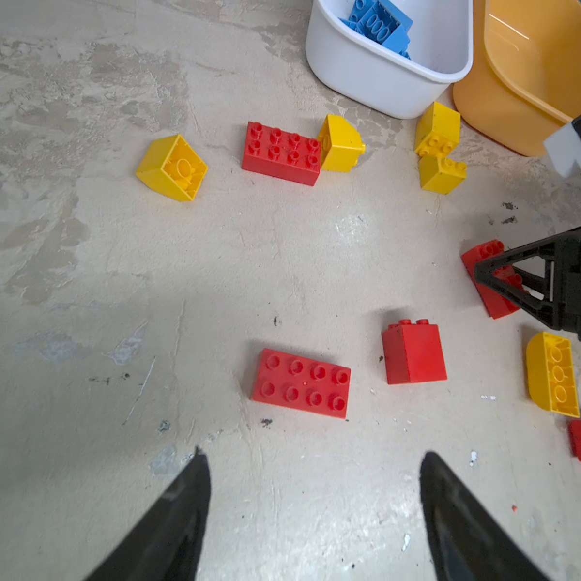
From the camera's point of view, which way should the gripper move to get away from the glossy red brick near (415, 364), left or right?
Left
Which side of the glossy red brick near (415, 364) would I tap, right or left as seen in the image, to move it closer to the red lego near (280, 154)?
Right
